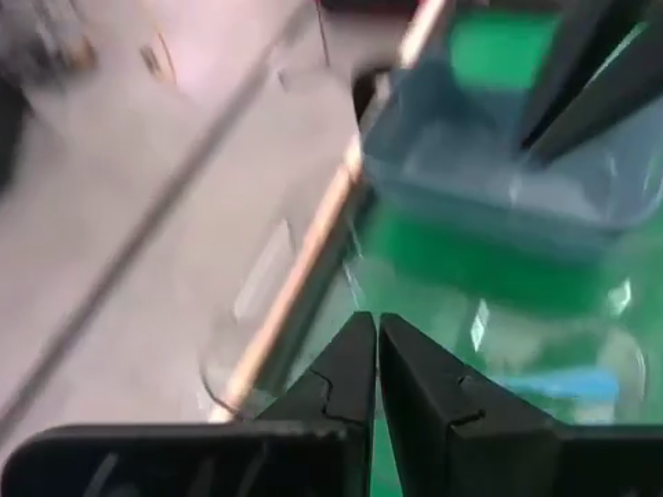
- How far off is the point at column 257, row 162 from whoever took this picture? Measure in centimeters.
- 167.3 centimeters
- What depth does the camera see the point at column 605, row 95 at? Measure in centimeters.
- 11.5 centimeters
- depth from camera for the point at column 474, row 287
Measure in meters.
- 0.343 meters
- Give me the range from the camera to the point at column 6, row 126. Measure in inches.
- 81.3 inches
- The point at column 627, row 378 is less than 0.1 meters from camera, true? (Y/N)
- N
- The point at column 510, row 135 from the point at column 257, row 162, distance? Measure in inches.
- 53.5 inches
